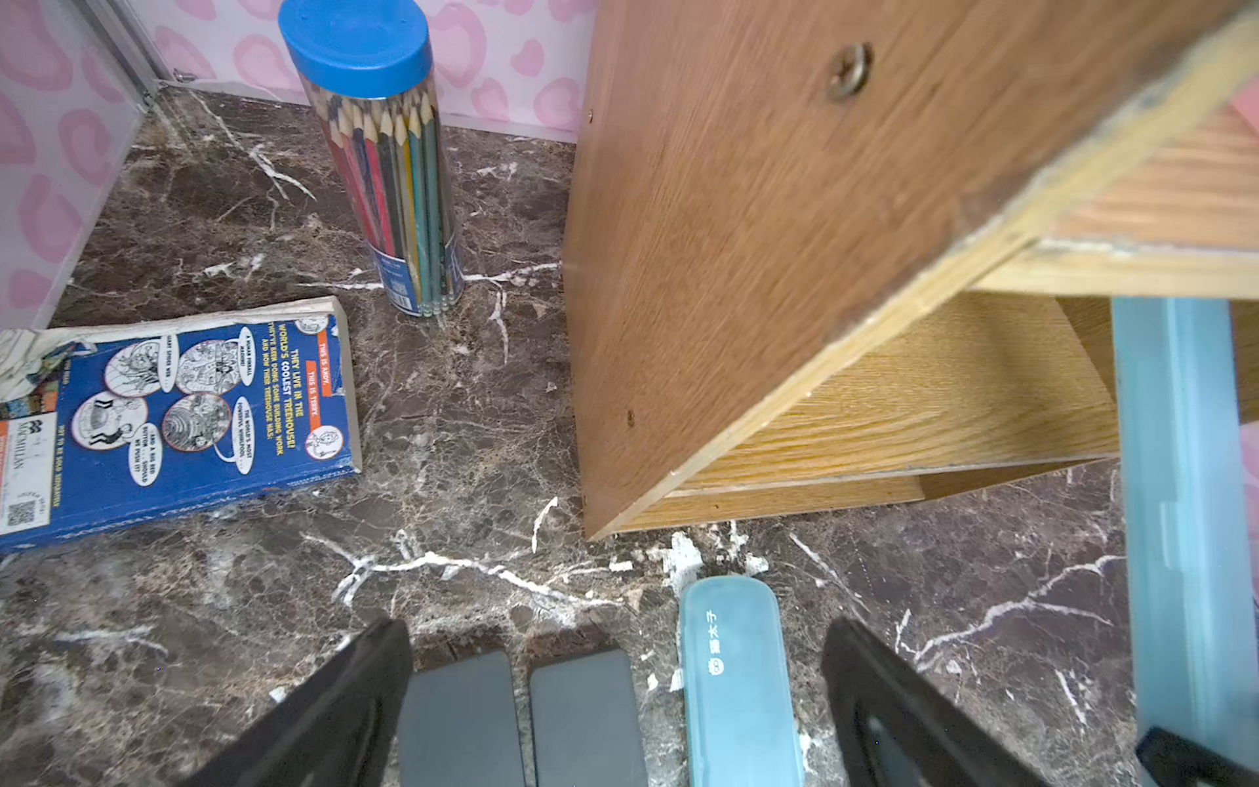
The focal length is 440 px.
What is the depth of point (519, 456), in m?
0.358
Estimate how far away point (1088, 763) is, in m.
0.360
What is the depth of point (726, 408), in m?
0.118
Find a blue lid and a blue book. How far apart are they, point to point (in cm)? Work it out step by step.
Blue lid: at (360, 50), depth ≈ 21.2 cm
Blue book: at (172, 416), depth ≈ 29.3 cm
Gap in the image plane ≈ 24.2 cm
Depth gap = 29.3 − 21.2 = 8.1 cm
Total distance = √(gap in the image plane² + depth gap²) = √(24.2² + 8.1²) = 25.5 cm
